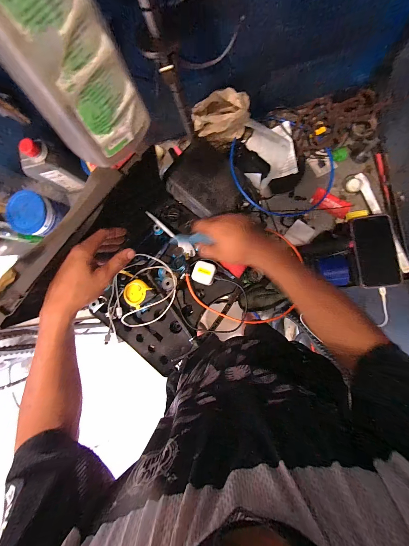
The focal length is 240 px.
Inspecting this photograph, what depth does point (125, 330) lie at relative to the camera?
52.8 cm

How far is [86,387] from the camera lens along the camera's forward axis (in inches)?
56.51

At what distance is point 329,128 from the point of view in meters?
0.528

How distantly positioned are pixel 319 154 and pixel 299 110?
0.109 m

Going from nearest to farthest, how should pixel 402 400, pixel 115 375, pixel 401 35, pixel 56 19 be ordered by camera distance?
pixel 56 19, pixel 402 400, pixel 401 35, pixel 115 375

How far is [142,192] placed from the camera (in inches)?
20.96

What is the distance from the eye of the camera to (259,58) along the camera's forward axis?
46.3 centimetres

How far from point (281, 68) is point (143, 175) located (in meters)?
0.356

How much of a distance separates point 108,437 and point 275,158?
1770 mm

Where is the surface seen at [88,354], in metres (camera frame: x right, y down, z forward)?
(-0.705, 0.496, 1.440)

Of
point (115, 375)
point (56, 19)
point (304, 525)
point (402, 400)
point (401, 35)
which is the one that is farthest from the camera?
point (115, 375)

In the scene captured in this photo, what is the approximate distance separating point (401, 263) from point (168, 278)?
492mm

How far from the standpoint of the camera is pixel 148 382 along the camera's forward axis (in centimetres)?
165.5

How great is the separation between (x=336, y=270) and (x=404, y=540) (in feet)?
1.322

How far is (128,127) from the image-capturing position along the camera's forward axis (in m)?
0.156

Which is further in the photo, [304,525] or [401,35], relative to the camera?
[401,35]

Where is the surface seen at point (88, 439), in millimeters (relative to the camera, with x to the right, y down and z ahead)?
(-690, 992, 1414)

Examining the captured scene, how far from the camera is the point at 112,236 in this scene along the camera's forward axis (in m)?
0.387

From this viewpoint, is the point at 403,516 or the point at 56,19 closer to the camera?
the point at 56,19

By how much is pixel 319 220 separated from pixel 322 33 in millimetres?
348

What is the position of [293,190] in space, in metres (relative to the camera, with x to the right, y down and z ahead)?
(0.210, -0.194, 0.556)

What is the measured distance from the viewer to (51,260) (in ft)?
1.010

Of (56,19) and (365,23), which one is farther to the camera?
(365,23)
